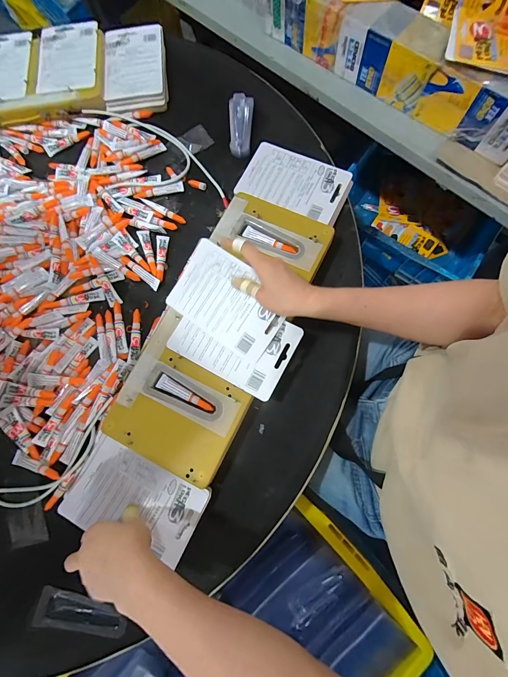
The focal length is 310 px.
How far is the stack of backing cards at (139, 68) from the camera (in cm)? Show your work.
Opposite edges: (136, 26), (136, 111)
True size ≈ 16.6 cm
Size in the image = 111 - 26 = 85 px
Depth = focal length · true size / size in the image = 310 · 16.6 / 85 = 60.5 cm
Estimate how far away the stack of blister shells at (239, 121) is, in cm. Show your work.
Opposite edges: (241, 92), (241, 158)
True size ≈ 11.8 cm
Size in the image = 158 - 92 = 66 px
Depth = focal length · true size / size in the image = 310 · 11.8 / 66 = 55.4 cm
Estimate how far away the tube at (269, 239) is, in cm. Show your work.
Opposite edges: (243, 229), (297, 253)
True size ≈ 9.1 cm
Size in the image = √((297 - 243)² + (253 - 229)²) = 59 px
Depth = focal length · true size / size in the image = 310 · 9.1 / 59 = 47.8 cm
